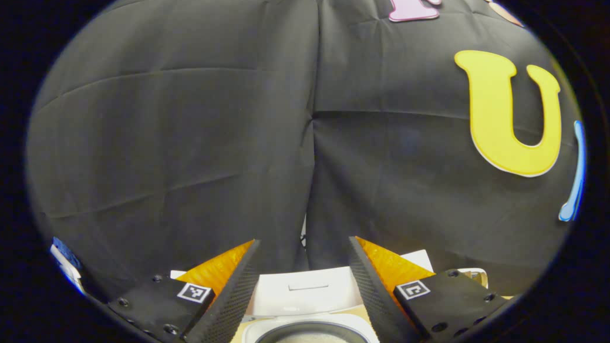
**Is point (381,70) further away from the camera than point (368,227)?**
no

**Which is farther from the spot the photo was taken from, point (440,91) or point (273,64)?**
point (273,64)

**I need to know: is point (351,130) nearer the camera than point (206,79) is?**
no

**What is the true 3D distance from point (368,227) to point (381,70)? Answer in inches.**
23.4

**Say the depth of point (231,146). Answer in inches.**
21.6

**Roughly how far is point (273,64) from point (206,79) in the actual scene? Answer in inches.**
9.3

